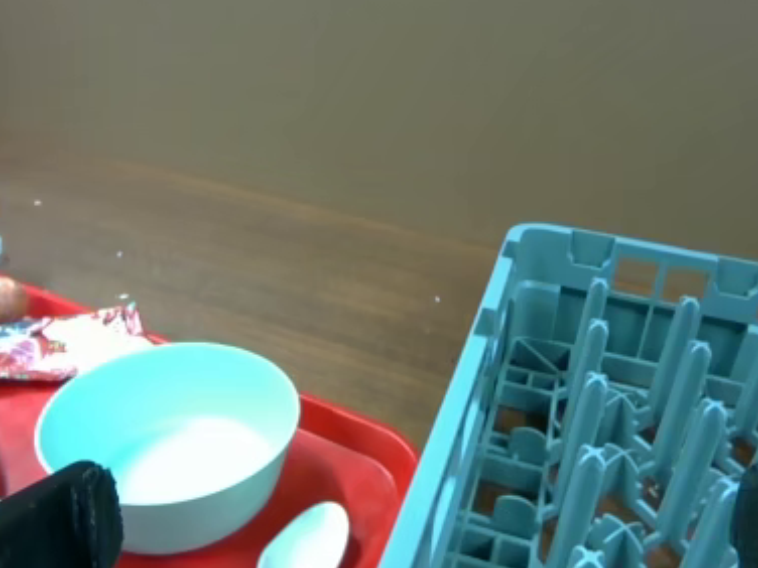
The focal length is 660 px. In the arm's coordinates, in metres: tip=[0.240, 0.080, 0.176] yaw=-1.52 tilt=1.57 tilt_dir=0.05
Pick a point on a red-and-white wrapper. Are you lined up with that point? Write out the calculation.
Red-and-white wrapper: at (37, 349)
Spot straight below the gripper: below the image
Error right in the image ~ -0.226 m
Error up in the image ~ 0.270 m
Image right, in the arm's axes = (cos(yaw), sin(yaw)) = (cos(-1.52), sin(-1.52)) = (0.051, -0.999)
Image up, in the arm's axes = (-sin(yaw), cos(yaw)) = (0.999, 0.051)
Move = error right * image right + error up * image up = -0.226 * (0.051, -0.999) + 0.270 * (0.999, 0.051) = (0.258, 0.240) m
Target = tip + move = (0.240, 0.080) + (0.258, 0.240) = (0.498, 0.320) m
Length of the move = sqrt(0.258**2 + 0.240**2) = 0.352 m
Lined up (within 0.02 m)? 0.352 >= 0.02, so no
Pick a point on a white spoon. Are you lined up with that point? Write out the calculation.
White spoon: at (301, 556)
Spot straight below the gripper: below the image
Error right in the image ~ -0.037 m
Error up in the image ~ 0.137 m
Image right, in the arm's axes = (cos(yaw), sin(yaw)) = (cos(-1.52), sin(-1.52)) = (0.051, -0.999)
Image up, in the arm's axes = (-sin(yaw), cos(yaw)) = (0.999, 0.051)
Move = error right * image right + error up * image up = -0.037 * (0.051, -0.999) + 0.137 * (0.999, 0.051) = (0.135, 0.044) m
Target = tip + move = (0.240, 0.080) + (0.135, 0.044) = (0.375, 0.124) m
Length of the move = sqrt(0.135**2 + 0.044**2) = 0.142 m
Lined up (within 0.02 m)? 0.142 >= 0.02, so no
